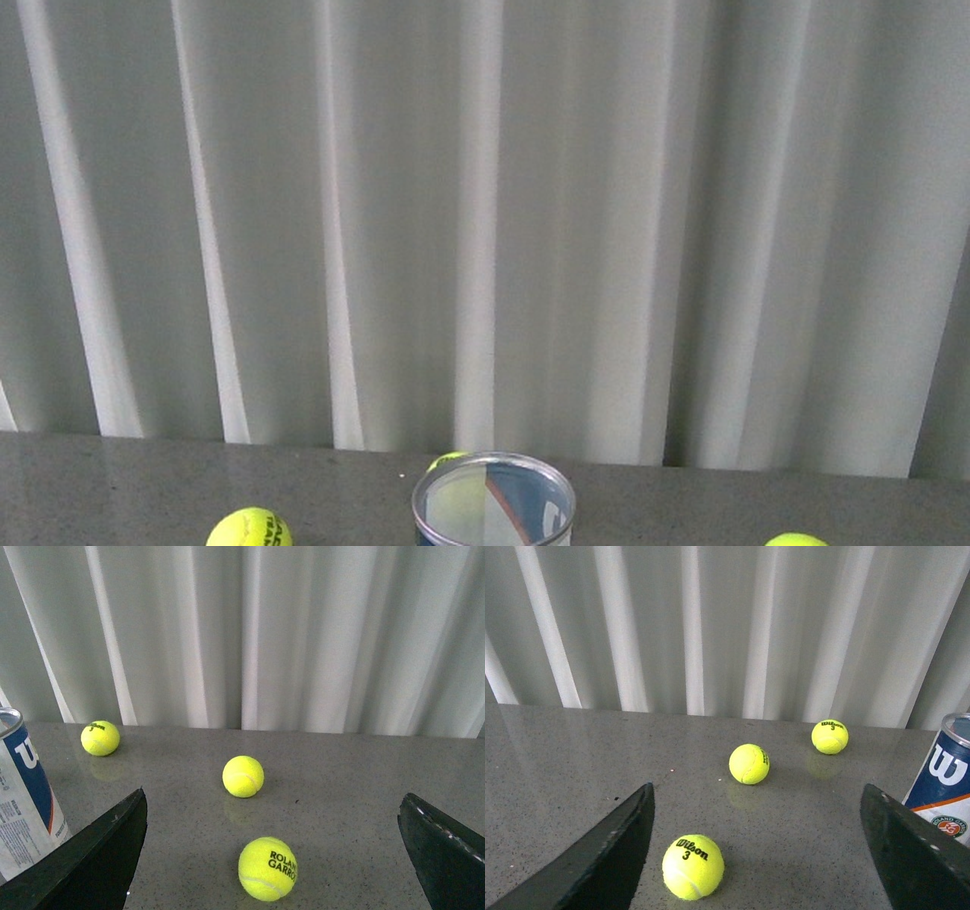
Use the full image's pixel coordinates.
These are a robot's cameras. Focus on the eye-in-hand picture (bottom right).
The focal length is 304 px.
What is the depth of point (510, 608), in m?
0.63
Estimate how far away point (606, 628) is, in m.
0.63
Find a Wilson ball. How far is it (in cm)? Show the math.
Location: (692, 867)
Edge pixels: (662, 868), (724, 868)
Span in pixels = 724 - 662 = 62 px
Actual span ~ 6.9 cm
Depth = focal length * actual span / span in pixels = 304 * 6.9 / 62 = 33.8 cm
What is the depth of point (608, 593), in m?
0.57
